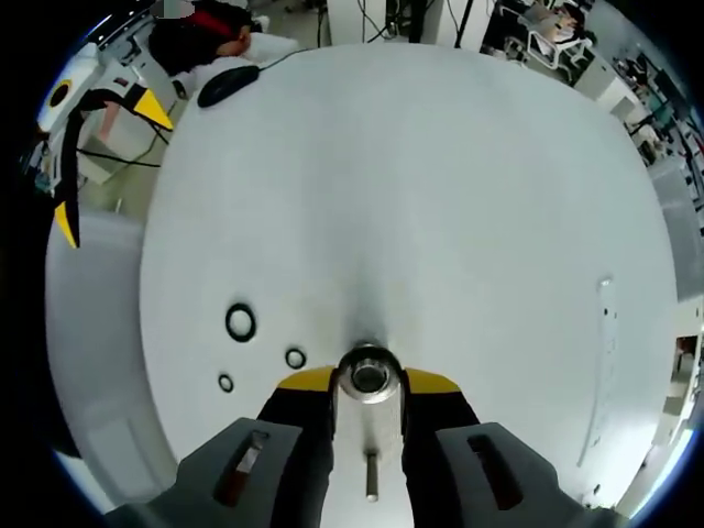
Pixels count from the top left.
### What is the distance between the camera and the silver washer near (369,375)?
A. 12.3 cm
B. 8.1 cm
A.

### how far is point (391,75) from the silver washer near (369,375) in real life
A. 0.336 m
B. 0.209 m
A.

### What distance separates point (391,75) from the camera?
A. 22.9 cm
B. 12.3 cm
A.

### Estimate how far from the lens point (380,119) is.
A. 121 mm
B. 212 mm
B.

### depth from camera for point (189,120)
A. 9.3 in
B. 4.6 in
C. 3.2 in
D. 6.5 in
A.

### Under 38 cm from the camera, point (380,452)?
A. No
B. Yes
B.

